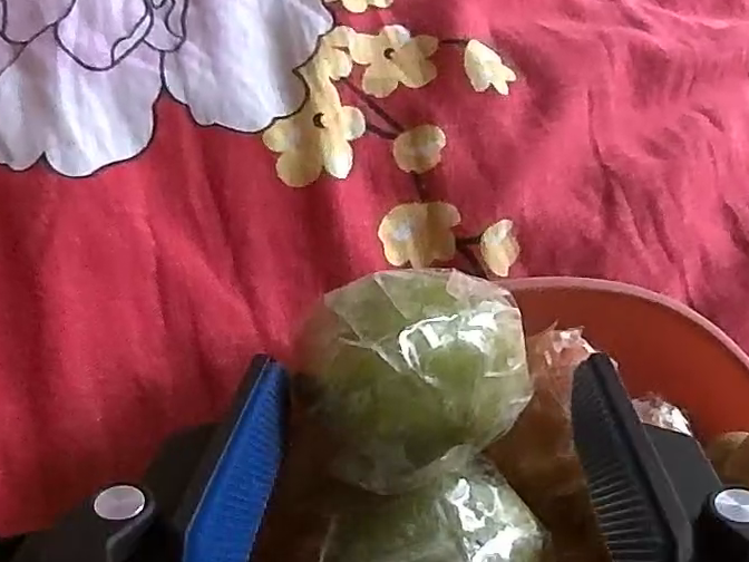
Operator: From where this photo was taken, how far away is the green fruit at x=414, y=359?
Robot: Roughly 11.9 centimeters
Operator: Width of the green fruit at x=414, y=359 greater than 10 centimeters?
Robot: No
